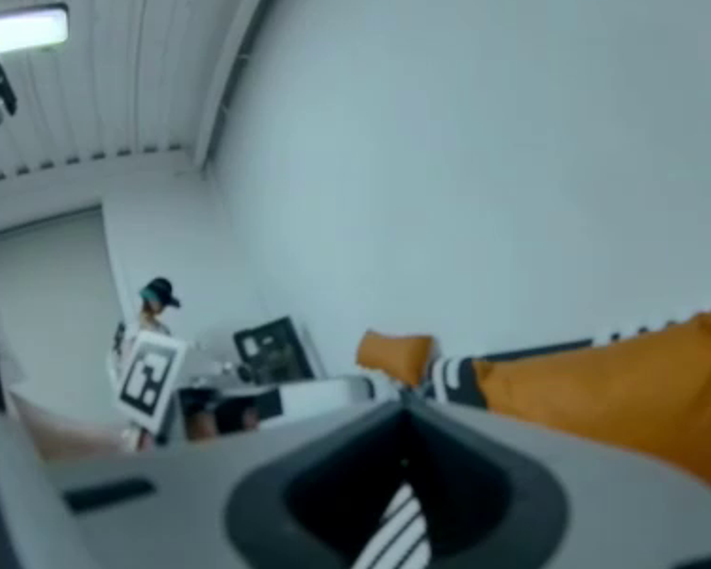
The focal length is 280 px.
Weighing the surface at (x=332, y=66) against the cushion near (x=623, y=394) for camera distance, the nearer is the cushion near (x=623, y=394).
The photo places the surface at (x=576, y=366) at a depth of 42.0 cm.
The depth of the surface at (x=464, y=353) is 86.1 cm.
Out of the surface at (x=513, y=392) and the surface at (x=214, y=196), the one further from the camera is the surface at (x=214, y=196).
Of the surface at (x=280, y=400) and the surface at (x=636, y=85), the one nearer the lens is the surface at (x=280, y=400).
